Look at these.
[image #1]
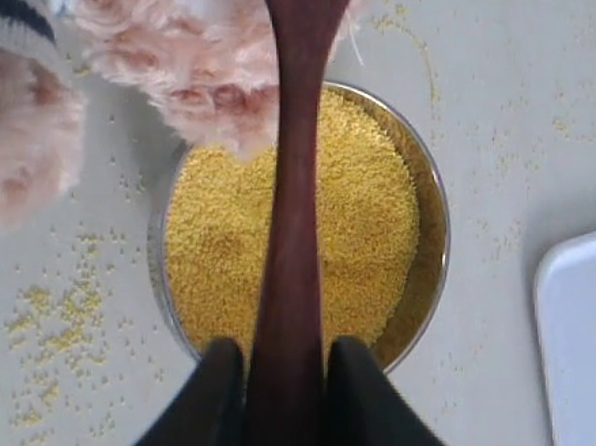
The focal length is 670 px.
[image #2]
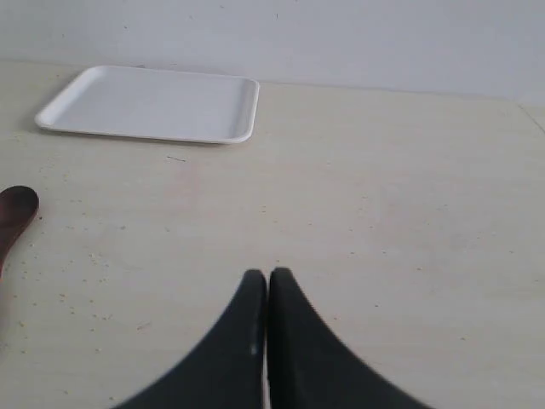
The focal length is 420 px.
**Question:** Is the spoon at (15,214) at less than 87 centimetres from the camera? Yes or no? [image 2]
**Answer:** Yes

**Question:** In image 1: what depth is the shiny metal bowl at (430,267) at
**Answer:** Roughly 32.1 centimetres from the viewpoint.

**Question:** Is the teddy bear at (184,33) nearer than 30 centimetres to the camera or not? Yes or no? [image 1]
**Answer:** Yes

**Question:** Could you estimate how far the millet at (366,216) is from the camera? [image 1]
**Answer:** I'd say 32.0 centimetres.

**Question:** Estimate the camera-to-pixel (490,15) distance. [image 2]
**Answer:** Looks like 57.7 centimetres.

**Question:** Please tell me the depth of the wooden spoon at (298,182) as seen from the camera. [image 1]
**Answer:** It's about 11.5 centimetres away.

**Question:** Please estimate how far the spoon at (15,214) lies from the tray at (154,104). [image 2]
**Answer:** Just about 24.6 centimetres.

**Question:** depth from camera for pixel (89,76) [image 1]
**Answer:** Approximately 29.9 centimetres.

